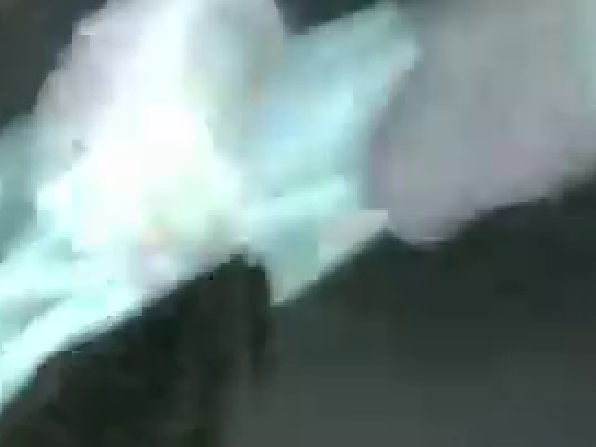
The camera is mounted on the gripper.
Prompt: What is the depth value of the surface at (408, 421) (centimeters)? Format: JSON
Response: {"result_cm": 20.6}

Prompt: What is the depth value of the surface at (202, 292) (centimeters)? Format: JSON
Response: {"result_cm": 11.5}

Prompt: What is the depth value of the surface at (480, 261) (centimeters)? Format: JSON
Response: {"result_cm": 16.6}

